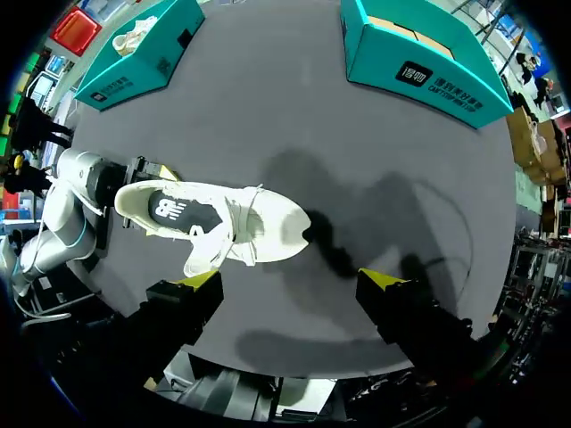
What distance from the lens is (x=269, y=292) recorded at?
29.0cm

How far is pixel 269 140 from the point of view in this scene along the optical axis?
0.962 ft

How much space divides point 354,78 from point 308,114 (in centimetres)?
11.7

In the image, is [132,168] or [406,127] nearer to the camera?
[132,168]

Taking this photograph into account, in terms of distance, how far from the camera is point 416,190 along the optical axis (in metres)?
0.28

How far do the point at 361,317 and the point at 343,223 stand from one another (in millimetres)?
182

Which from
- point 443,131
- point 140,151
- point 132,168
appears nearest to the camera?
point 132,168

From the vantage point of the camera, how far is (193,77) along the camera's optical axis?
1.001ft

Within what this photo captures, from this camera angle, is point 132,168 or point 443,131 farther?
point 443,131

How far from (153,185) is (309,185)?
0.768 ft

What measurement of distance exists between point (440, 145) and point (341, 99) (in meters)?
0.22

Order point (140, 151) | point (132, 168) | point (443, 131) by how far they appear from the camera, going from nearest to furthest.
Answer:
point (132, 168), point (443, 131), point (140, 151)

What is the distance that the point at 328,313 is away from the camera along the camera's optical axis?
0.931ft

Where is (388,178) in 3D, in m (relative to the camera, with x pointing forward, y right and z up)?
(0.282, 0.164, 0.044)

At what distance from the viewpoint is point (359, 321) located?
0.28 metres

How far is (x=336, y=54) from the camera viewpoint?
0.29 m

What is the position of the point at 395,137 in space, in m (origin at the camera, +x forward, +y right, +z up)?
(0.281, 0.187, 0.119)

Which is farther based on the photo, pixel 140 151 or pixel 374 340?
pixel 140 151

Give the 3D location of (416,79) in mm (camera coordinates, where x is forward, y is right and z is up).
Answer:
(216, 218, 216)

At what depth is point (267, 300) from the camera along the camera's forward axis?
0.29 meters

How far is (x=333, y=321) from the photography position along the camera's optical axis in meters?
0.28

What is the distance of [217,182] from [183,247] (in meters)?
0.14

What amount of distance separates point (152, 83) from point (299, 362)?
691 millimetres
